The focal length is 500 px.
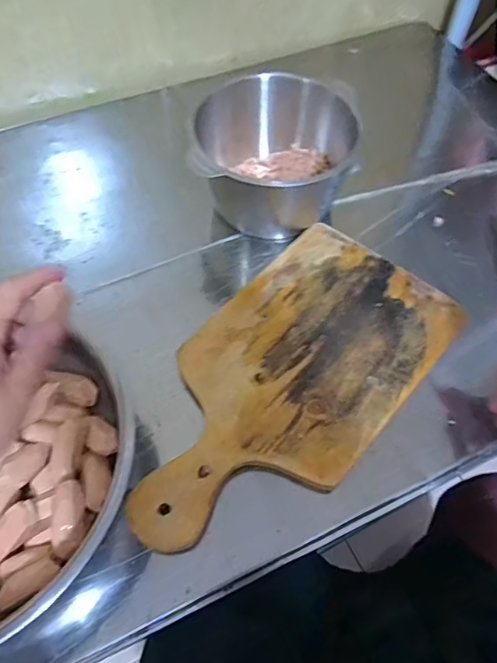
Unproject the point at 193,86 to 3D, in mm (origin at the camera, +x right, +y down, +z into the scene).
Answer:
(-78, -349, 714)

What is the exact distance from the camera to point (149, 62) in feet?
2.188

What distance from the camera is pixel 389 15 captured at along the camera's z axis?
0.768 m

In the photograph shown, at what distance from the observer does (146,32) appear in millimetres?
633

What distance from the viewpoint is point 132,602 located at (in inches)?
14.82

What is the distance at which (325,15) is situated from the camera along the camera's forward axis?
702 mm

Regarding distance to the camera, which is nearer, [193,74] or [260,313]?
[260,313]

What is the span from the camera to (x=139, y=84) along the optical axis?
0.689 m

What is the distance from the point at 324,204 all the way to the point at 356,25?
383 millimetres

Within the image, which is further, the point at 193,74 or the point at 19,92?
the point at 193,74

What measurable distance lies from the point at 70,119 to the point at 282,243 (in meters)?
0.351

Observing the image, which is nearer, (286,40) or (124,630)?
(124,630)

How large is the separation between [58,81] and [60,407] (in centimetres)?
44.5

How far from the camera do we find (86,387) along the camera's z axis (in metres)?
0.420

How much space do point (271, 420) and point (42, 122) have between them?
51.4cm

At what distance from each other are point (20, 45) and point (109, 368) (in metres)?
0.441

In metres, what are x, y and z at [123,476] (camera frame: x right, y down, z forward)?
(-0.086, 0.100, 0.344)

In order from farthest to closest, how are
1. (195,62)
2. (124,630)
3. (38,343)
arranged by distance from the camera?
(195,62)
(124,630)
(38,343)

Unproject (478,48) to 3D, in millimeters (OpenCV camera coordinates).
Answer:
(367, -450, 797)

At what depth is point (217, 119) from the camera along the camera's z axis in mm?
506

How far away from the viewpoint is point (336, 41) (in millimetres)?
747

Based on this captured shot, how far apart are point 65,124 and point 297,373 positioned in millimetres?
488

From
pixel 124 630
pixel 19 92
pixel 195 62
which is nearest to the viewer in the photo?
pixel 124 630
